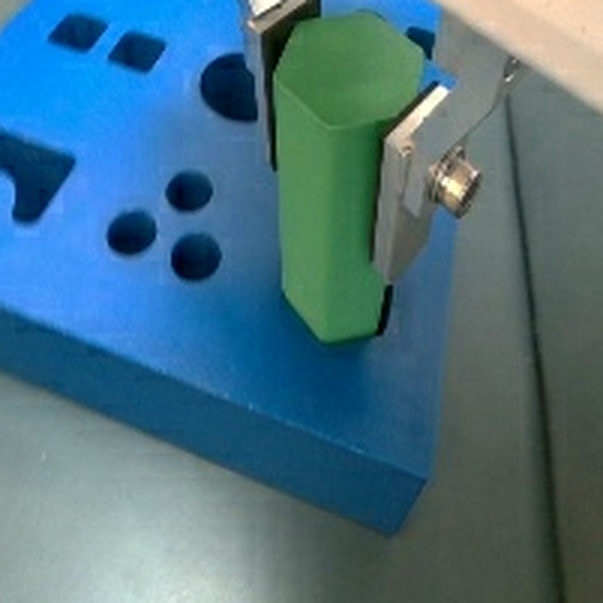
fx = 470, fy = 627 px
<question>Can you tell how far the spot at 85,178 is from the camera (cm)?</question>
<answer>18.8 centimeters</answer>
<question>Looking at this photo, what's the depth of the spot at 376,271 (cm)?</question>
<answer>14.3 centimeters</answer>
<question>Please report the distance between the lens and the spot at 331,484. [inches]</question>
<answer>6.7 inches</answer>
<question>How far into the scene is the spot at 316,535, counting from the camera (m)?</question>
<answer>0.183 meters</answer>
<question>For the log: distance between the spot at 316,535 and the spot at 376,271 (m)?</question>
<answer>0.087 meters</answer>
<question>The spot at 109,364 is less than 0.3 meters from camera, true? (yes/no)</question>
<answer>Yes</answer>
